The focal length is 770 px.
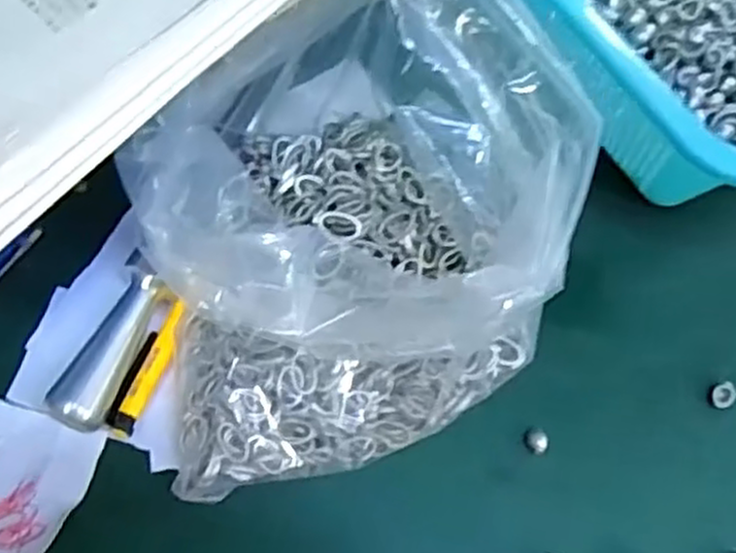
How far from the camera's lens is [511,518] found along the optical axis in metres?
0.291

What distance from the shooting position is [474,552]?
28.5 cm

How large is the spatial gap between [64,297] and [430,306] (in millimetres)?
144

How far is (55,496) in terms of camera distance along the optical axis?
0.268 meters

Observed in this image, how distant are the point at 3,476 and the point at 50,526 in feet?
0.088

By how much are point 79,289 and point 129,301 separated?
3.0 centimetres

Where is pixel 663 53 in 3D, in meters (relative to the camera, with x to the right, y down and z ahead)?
(0.135, -0.102, 0.371)

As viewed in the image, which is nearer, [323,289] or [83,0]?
[83,0]

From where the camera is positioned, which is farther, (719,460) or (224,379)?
(719,460)

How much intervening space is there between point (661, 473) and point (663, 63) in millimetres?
187

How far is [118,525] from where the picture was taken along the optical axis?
27.2 centimetres

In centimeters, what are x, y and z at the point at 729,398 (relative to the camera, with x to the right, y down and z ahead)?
(14.3, 4.9, 31.9)

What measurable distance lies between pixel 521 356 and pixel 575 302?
42mm

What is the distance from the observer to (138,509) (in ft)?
0.905

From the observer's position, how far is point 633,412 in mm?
316

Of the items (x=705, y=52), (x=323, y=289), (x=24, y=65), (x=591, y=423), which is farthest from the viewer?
(x=705, y=52)

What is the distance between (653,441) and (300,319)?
0.492 ft

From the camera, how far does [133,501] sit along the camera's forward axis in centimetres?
27.6

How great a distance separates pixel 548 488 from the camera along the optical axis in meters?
0.298

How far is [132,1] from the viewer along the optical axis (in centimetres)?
22.3

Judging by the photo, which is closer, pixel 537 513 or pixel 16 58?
pixel 16 58

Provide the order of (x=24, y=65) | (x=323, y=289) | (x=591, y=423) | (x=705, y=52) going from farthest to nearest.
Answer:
(x=705, y=52)
(x=591, y=423)
(x=323, y=289)
(x=24, y=65)

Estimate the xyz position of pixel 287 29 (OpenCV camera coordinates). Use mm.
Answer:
(-30, -92, 292)
